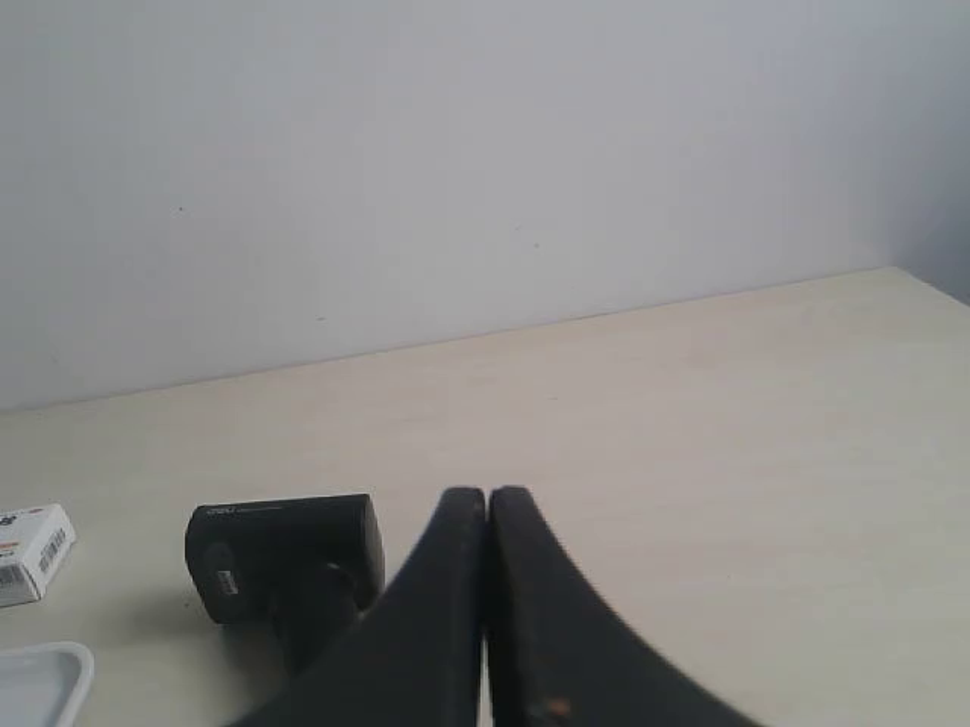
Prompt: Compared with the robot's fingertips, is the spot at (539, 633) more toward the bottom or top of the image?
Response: bottom

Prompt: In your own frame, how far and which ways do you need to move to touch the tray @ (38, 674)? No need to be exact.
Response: 23 centimeters to the left / 24 centimeters down / 21 centimeters forward

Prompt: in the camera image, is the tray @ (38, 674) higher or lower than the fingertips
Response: lower

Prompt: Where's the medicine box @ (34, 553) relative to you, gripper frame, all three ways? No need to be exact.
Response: 27 centimeters to the left / 21 centimeters down / 28 centimeters forward

